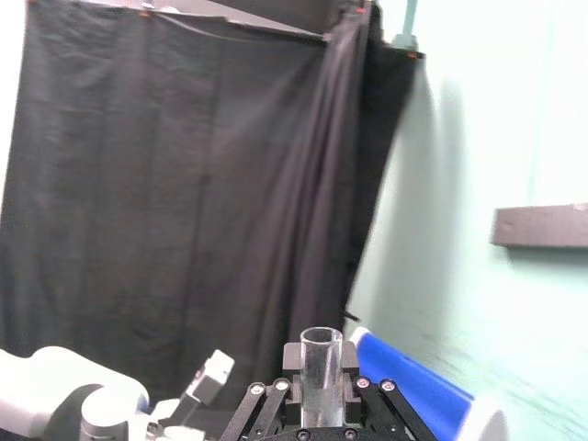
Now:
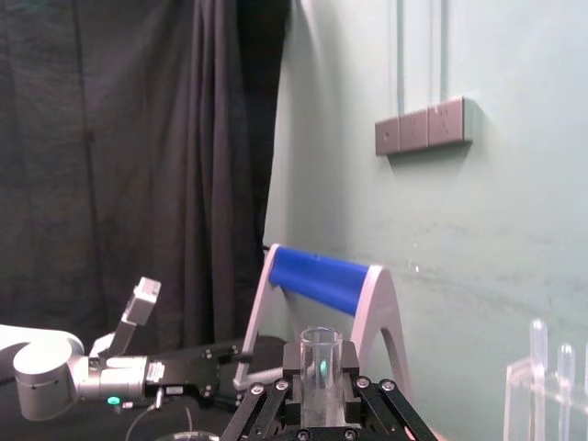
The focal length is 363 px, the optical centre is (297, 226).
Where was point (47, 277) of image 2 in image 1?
[142, 301]
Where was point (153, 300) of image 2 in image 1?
[223, 381]
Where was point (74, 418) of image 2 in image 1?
out of view
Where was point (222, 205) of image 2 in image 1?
[313, 266]
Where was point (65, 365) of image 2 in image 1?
[126, 422]
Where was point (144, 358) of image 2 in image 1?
[201, 433]
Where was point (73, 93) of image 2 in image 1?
[201, 140]
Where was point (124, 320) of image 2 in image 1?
[189, 393]
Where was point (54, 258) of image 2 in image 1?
[152, 284]
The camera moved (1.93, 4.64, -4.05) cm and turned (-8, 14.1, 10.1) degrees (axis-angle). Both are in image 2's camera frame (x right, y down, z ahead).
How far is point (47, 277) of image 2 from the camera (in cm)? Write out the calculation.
Match in image 1: (142, 301)
Lens distortion: small
Without the rotation = (142, 301) rotated by (8, -14.1, -10.1) degrees = (42, 294)
Disparity in y = 294 - 277 = 17 px
Pixels from centre = 294 - 226 = 68 px
Depth = (focal length * move down - pixels from centre * move ahead) / disparity = (363 * 4.64 - 68 * (-4.05)) / 17 = (1684.32 - (-275.4)) / 17 = 1959.72 / 17 = 115.3 cm
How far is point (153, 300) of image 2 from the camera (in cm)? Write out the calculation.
Match in image 1: (223, 381)
Lens distortion: small
Without the rotation = (223, 381) rotated by (8, -14.1, -10.1) degrees = (156, 352)
Disparity in y = 352 - 300 = 52 px
Pixels from centre = 352 - 226 = 126 px
Depth = (focal length * move down - pixels from centre * move ahead) / disparity = (363 * 4.64 - 126 * (-4.05)) / 52 = (1684.32 - (-510.3)) / 52 = 2194.62 / 52 = 42.2 cm
